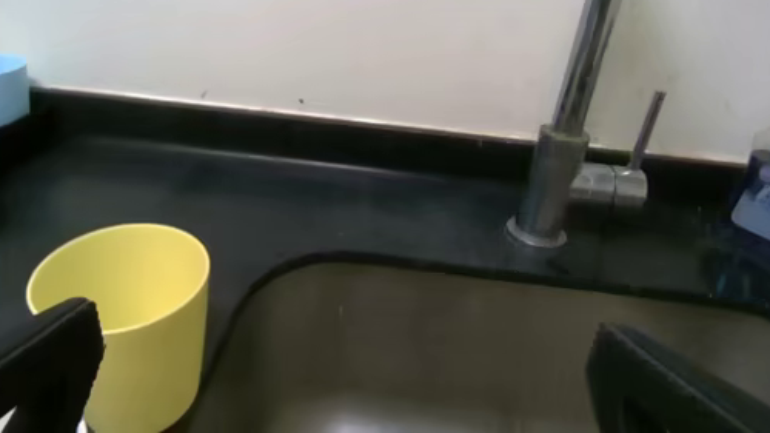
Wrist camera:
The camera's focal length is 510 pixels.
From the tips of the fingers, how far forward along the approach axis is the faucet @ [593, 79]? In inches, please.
Something like 11 inches.

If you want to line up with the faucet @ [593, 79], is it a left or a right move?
I'm going with right.

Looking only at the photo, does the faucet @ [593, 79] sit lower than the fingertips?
No.

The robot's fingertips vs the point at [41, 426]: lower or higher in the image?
The robot's fingertips are higher in the image.

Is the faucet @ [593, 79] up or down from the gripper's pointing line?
It's down.

